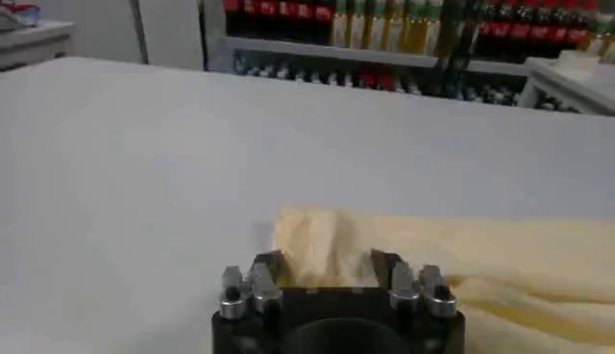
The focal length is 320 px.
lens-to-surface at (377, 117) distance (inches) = 19.6
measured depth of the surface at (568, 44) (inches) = 48.3
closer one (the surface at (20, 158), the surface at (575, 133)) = surface at (20, 158)
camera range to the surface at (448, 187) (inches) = 13.7
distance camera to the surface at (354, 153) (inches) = 15.6
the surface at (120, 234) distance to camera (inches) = 9.8
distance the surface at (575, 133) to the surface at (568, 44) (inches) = 40.4
